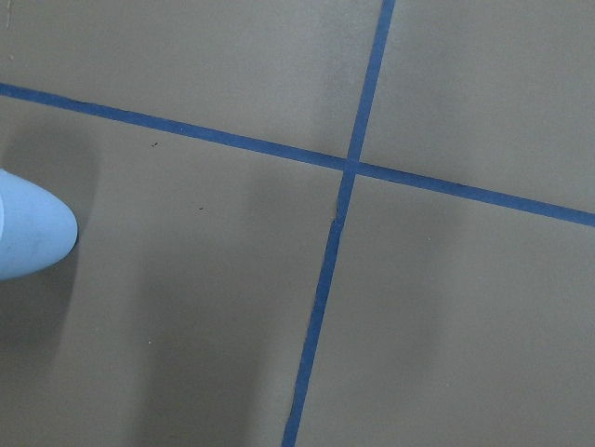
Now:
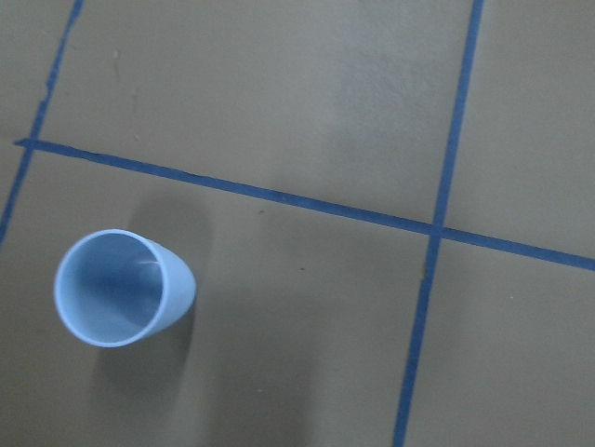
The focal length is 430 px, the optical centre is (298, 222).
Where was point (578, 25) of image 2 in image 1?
out of view
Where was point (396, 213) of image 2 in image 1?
[307, 147]
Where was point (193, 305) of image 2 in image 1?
[75, 250]
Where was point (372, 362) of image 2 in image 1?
[275, 311]
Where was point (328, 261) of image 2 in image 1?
[230, 200]
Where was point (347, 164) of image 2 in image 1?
[254, 90]
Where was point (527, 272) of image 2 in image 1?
[448, 212]
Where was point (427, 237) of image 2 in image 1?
[340, 172]
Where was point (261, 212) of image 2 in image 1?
[155, 145]
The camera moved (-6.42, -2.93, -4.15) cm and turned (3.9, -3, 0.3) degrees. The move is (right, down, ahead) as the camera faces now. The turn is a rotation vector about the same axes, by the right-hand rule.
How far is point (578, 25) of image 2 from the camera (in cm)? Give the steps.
Match in image 1: out of view, so can't triangulate
Depth ≈ 41.0 cm
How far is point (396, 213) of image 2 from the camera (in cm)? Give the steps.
Match in image 1: (307, 147)
Lens distortion: small
Corrected for the turn = (307, 147) rotated by (-3.9, 3, -0.3) degrees = (329, 177)
Disparity in x = 329 - 396 = -67 px
Pixels from centre = 329 - 298 = 31 px
Depth = (focal length · move right - pixels from centre · move ahead) / disparity = (430 · (-6.42) - 31 · (-4.15)) / (-67) = (-2760.6 - (-128.65)) / (-67) = -2631.95 / (-67) = 39.3 cm
